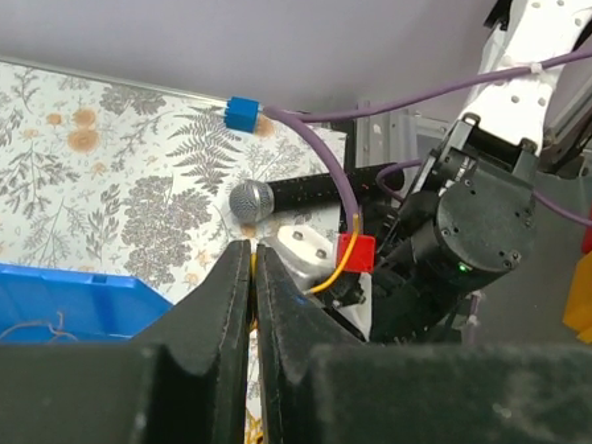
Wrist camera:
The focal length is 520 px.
Say the depth of the spot at pixel x=486, y=193. (Unit: meters) Just the number. -> 0.307
I wonder if the spot at pixel x=312, y=237 is further away from the camera than the spot at pixel x=555, y=181. -> No
For this image, determine the depth of the spot at pixel x=464, y=138. (Unit: meters) Just the number. -> 0.386
Estimate, in the real 3D scene, the distance from the spot at pixel x=312, y=237 to the spot at pixel x=588, y=12. (Unit: meters) Just the number. -> 0.319
need distance the spot at pixel x=85, y=251 to the spot at pixel x=555, y=181
(Unit: meters) Just the number. -> 0.654
Could you figure out which of the spot at pixel x=85, y=251 and the spot at pixel x=32, y=287 is farther away? -> spot at pixel x=85, y=251
Find the depth of the spot at pixel x=588, y=12. (Unit: meters) Just the number. -> 0.427
